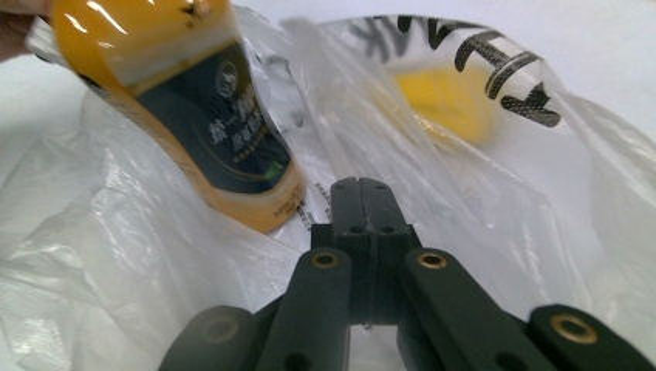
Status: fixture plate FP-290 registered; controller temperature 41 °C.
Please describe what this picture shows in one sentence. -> A hand holds an orange bottle with a dark label over a translucent plastic bag on a white surface, with a black gripper in the foreground and a blurry yellow item visible near the bag's black lettering.
The point at x=570, y=116 vs the point at x=350, y=197: is the first one nearer the camera? -> no
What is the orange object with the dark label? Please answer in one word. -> Bottle
In terms of distance from the camera, by what margin does the point at x=506, y=30 exceed the point at x=599, y=138? Use a full sentence. -> The extra depth of the point at x=506, y=30 over the point at x=599, y=138 is 6.9 centimetres.
How far does the bottle near x=209, y=116 lie from the point of view of this shot? Use a full sentence. -> The scene depth at the bottle near x=209, y=116 is 12.8 centimetres.
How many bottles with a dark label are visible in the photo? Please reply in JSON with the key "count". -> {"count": 1}
how far away is the point at x=87, y=39 from the camera in this shot
Use a full sentence. -> The point at x=87, y=39 is at a depth of 9.9 centimetres.
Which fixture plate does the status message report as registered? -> The registered fixture plate is FP-290.
